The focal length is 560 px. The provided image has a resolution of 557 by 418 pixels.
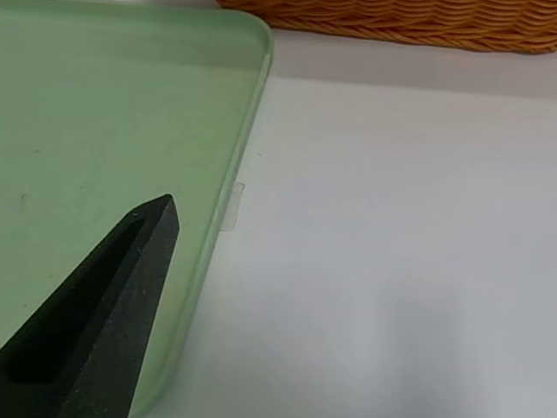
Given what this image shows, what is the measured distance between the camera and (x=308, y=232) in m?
0.279

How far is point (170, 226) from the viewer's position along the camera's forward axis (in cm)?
12.4

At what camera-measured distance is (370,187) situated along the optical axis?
0.962ft

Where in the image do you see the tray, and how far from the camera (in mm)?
(94, 164), 318 mm

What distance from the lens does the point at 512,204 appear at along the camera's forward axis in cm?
27.8

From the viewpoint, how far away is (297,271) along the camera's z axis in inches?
10.41

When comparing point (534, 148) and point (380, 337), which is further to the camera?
point (534, 148)

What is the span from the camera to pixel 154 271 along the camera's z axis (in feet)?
0.368

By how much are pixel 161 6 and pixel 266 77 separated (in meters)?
0.095

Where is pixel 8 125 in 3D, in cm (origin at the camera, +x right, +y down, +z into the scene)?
(-15.3, -4.7, 34.3)

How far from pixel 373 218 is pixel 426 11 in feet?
0.458

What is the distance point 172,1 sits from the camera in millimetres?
414

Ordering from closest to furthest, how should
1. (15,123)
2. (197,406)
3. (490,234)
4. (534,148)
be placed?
(197,406) → (490,234) → (534,148) → (15,123)

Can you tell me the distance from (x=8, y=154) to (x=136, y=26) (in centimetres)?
12.3

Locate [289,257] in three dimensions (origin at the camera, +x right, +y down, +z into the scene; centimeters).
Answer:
(0.6, 2.4, 27.0)

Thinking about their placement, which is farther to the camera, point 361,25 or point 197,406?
point 361,25

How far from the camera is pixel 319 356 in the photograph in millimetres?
236

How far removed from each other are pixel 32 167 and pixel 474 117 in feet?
0.811
